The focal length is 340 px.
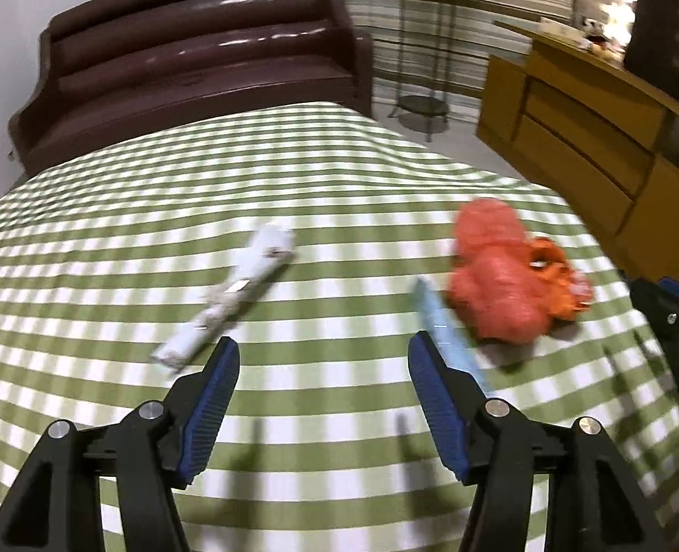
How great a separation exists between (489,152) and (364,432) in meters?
1.757

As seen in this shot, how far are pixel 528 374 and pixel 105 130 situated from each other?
164.9cm

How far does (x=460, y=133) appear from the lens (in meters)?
1.703

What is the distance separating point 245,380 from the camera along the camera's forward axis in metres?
0.166

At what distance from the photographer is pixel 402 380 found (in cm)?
16.8

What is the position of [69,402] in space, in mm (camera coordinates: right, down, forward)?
(-158, 78, 143)

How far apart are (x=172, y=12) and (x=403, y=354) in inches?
82.39

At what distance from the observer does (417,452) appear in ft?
0.466

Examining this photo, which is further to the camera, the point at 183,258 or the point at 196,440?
the point at 183,258

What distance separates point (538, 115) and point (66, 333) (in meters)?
1.634

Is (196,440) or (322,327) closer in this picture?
(196,440)

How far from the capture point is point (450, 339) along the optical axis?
0.168m

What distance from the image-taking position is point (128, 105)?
3.963 ft

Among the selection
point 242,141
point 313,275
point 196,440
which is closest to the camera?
point 196,440

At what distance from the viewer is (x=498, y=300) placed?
0.161 meters

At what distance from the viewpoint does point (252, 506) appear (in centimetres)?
12.3

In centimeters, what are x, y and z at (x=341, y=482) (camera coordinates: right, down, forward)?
(0.2, 9.3, 13.3)

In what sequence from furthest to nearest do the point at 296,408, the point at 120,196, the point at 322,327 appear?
the point at 120,196, the point at 322,327, the point at 296,408

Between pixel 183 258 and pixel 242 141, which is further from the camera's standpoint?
pixel 242 141

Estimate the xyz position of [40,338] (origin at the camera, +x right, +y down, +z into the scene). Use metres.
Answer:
(-0.211, 0.049, 0.168)

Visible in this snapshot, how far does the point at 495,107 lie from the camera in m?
1.428

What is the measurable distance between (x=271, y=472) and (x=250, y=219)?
0.172 meters

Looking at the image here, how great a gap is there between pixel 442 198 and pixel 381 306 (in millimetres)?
120
